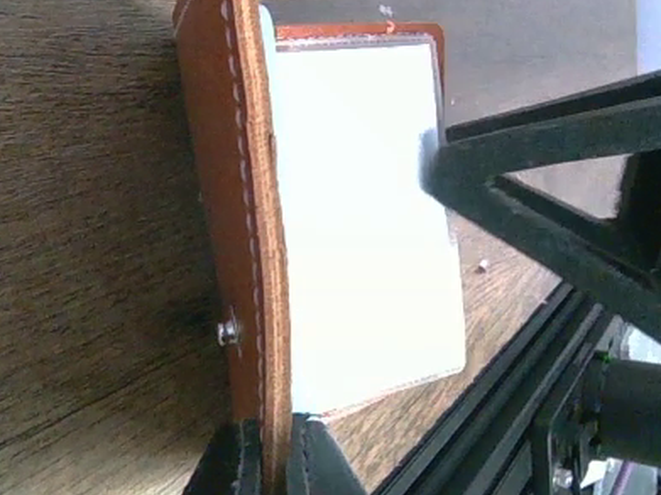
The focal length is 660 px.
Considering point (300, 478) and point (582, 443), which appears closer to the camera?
point (300, 478)

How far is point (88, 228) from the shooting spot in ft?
0.406

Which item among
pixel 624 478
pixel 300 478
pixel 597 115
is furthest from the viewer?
pixel 624 478

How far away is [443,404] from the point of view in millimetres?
274

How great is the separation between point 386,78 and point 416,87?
0.010m

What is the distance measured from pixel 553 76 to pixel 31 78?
1.111ft

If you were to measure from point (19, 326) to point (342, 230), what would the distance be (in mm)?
78

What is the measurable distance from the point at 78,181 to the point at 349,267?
0.229 feet

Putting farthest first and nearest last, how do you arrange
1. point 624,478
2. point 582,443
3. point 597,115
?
1. point 624,478
2. point 582,443
3. point 597,115

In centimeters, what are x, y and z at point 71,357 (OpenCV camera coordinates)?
(-4.9, 2.1, 12.2)

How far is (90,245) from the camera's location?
0.124 metres

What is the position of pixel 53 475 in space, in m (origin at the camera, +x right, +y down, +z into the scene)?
(-0.052, 0.043, 0.120)

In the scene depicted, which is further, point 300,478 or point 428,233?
point 428,233

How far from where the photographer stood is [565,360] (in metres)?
0.413

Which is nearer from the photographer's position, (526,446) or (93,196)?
(93,196)

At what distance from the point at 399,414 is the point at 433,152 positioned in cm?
10.5

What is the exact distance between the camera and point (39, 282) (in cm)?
11.5

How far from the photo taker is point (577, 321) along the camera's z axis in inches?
17.33

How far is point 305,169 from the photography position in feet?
0.510

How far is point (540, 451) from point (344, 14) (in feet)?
0.868

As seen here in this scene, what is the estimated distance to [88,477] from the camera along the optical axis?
127mm

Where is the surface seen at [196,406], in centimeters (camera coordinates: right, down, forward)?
(-3.1, 3.7, 15.2)

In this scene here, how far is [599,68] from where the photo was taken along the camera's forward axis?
488mm
